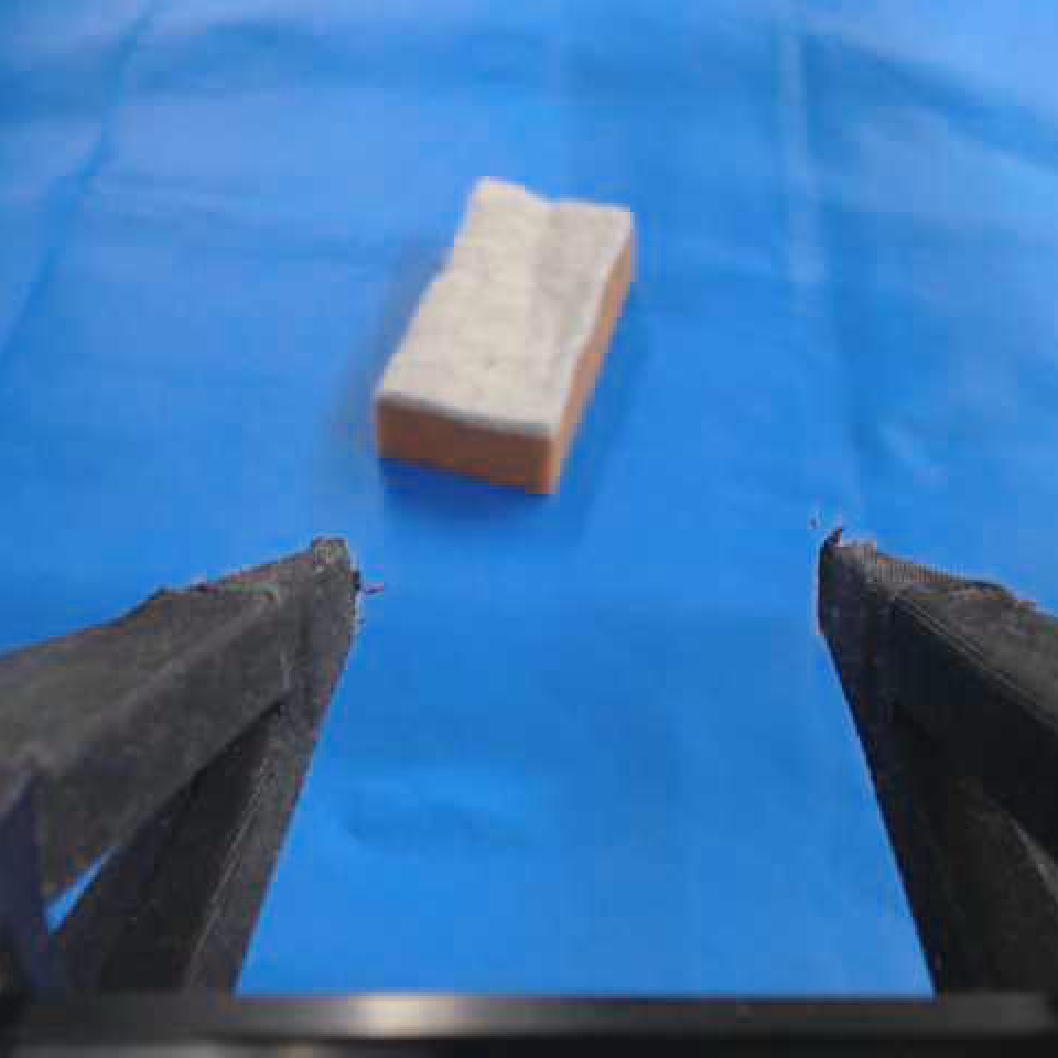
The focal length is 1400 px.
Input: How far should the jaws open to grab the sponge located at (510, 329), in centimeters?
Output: 6 centimeters
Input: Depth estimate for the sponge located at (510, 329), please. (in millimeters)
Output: 435 millimeters
